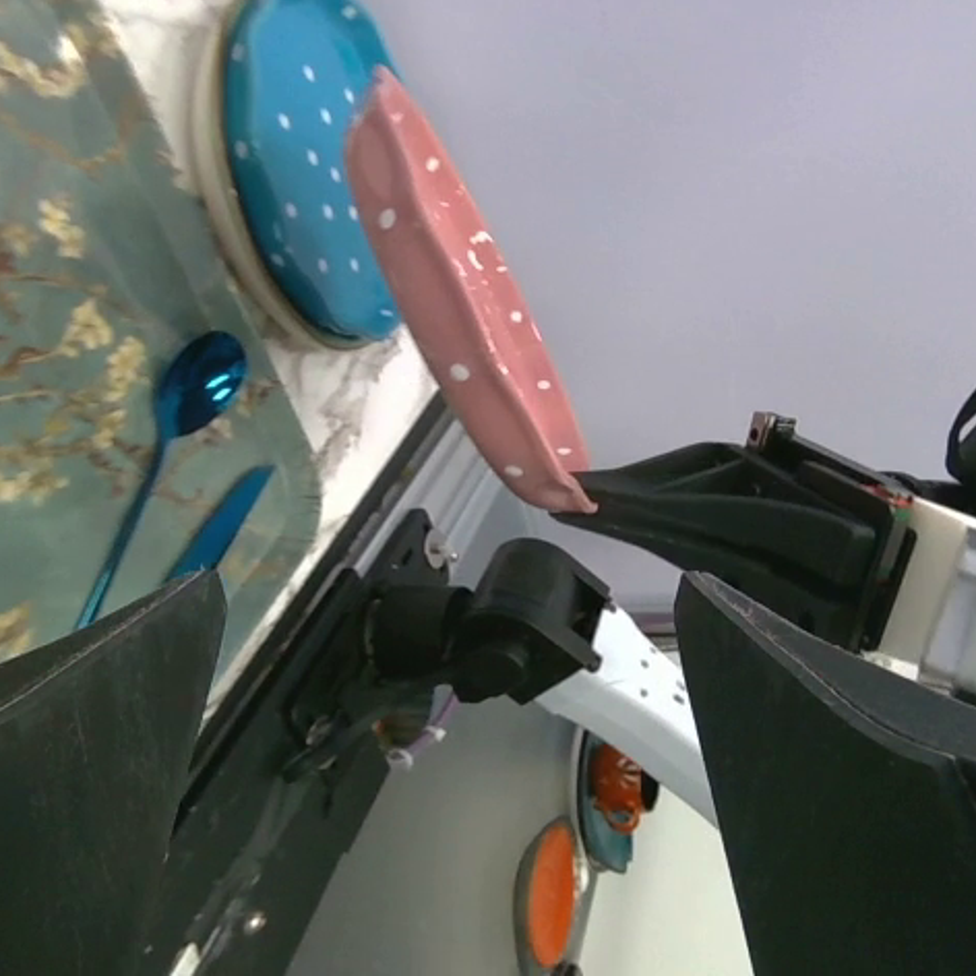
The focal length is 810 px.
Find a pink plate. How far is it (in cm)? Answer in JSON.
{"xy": [466, 325], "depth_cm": 26.1}
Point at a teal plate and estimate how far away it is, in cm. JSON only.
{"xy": [300, 160], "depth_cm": 42.8}
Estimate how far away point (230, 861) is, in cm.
40.7
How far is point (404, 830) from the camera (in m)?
0.55
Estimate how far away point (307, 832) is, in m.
0.46
